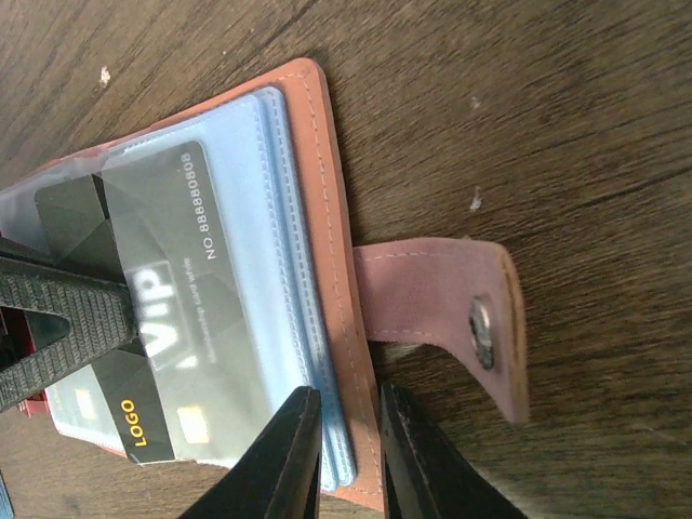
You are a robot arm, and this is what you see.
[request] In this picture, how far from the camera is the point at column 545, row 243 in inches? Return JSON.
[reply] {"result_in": 2.9}
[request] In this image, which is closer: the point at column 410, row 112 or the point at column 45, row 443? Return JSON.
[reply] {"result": "point at column 410, row 112"}
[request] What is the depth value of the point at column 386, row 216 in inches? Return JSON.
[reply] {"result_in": 3.5}
